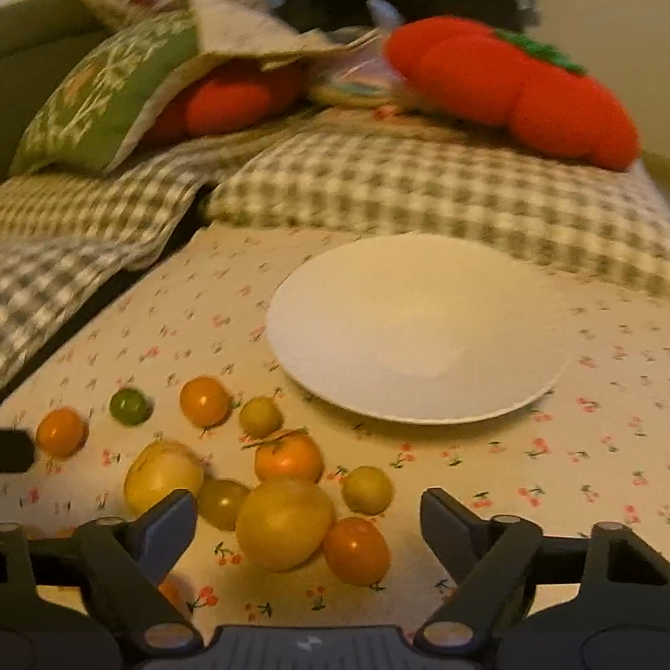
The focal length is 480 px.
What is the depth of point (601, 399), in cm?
29.7
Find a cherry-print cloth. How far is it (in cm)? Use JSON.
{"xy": [629, 464], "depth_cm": 25.6}
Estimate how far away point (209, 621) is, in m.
0.22
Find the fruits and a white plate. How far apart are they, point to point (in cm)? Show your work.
Fruits: pixel (283, 520), depth ≈ 21.6 cm
White plate: pixel (412, 331), depth ≈ 35.2 cm
Offset across the image ≈ 13.9 cm
Depth offset = 35.2 − 21.6 = 13.6 cm
Straight-line distance = √(offset across the image² + depth offset²) = √(13.9² + 13.6²) = 19.4 cm
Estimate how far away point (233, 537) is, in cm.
25.5
